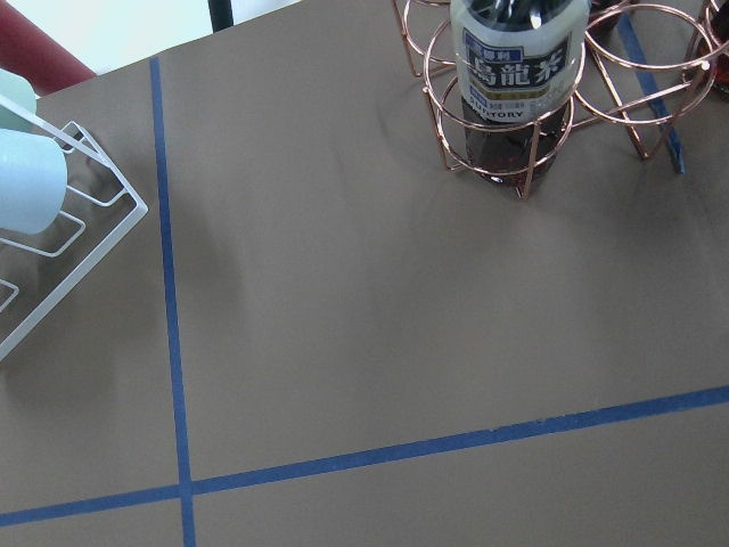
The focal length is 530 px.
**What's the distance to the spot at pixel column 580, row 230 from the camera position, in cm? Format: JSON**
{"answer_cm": 37.2}

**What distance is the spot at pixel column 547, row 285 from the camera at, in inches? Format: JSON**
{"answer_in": 14.5}

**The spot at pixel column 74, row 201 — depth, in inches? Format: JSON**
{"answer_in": 19.4}

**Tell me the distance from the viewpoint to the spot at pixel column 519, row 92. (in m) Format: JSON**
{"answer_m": 0.262}

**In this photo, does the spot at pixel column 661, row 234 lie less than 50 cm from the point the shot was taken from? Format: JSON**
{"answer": true}

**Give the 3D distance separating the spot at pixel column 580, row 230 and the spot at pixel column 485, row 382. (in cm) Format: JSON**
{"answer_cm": 12.5}

